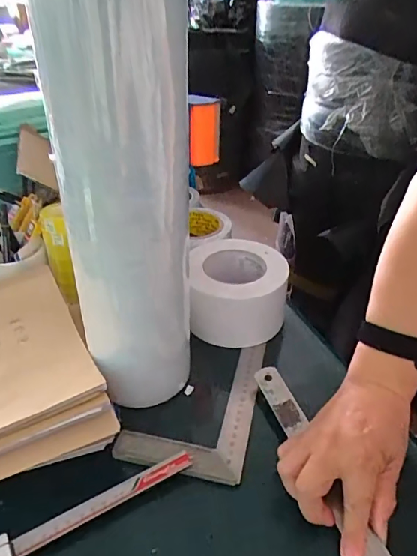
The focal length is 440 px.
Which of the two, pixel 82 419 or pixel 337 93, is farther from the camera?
pixel 337 93

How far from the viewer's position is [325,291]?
1.30 m

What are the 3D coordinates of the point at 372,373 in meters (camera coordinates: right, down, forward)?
(0.148, 0.086, 0.400)

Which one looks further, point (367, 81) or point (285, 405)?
point (367, 81)

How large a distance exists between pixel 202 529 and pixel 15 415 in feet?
0.63

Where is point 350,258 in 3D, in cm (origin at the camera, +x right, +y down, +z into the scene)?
(39.5, -5.3, 123.3)

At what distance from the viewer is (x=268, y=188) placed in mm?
1310

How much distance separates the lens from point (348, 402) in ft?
1.31

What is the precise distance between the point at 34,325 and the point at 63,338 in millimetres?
43

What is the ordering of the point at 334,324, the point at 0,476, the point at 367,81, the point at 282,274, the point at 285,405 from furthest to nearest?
the point at 334,324 > the point at 367,81 > the point at 282,274 > the point at 285,405 > the point at 0,476

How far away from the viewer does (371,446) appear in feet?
1.16

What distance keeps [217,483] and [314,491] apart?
93 mm

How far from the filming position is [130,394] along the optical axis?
0.47 metres

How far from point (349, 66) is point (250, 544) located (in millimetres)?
1012

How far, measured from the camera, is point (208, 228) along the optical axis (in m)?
0.69

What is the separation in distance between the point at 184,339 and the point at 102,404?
120 millimetres

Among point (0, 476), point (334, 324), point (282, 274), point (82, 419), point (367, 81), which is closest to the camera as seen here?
point (0, 476)

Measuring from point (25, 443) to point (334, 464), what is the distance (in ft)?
0.85

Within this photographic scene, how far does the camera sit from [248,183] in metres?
1.34

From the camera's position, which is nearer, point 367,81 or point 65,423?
point 65,423

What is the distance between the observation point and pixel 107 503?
375 millimetres

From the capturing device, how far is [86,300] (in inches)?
16.16

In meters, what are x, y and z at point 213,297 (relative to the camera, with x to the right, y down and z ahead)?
(0.006, 0.023, 0.509)
